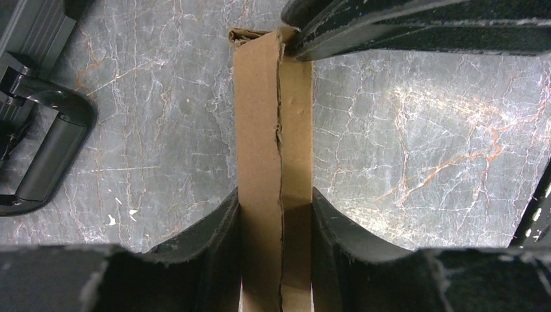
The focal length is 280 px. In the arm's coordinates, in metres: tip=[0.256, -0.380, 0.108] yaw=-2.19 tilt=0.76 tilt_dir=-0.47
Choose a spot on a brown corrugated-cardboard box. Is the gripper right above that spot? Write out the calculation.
Brown corrugated-cardboard box: at (272, 78)
Spot straight below the gripper: (276, 191)
Error right in the picture ≈ 0.006 m
Error up in the picture ≈ 0.052 m
Picture right, in the arm's axes = (cos(yaw), sin(yaw)) = (cos(-2.19), sin(-2.19)) = (-0.580, -0.814)
Picture up, in the arm's axes = (-sin(yaw), cos(yaw)) = (0.814, -0.580)
Move = error right · picture right + error up · picture up = 0.006 · (-0.580, -0.814) + 0.052 · (0.814, -0.580) = (0.039, -0.035) m
Target = tip + move = (0.256, -0.380) + (0.039, -0.035) = (0.295, -0.415) m
Length of the move = √(0.039² + (-0.035)²) = 0.052 m
Lined up (within 0.02 m)? 0.052 ≥ 0.02, so no
